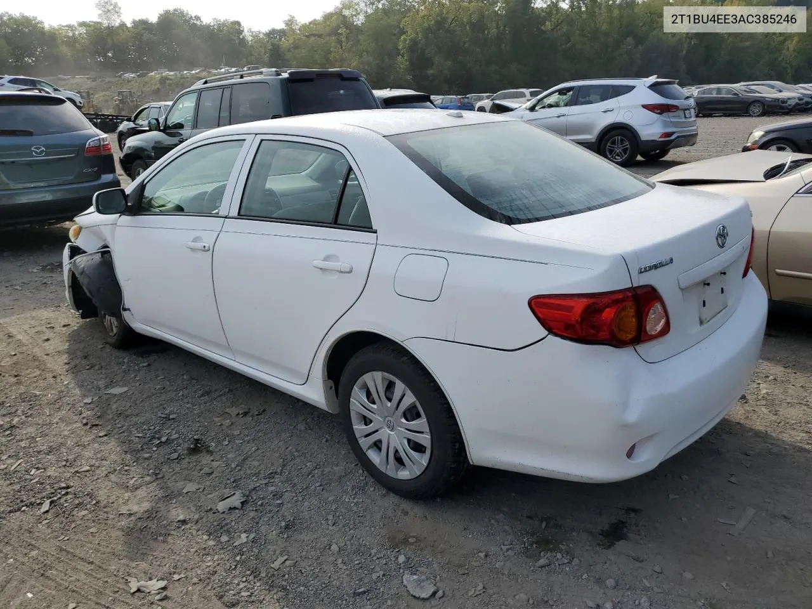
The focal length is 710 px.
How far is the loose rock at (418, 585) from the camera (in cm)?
259.4
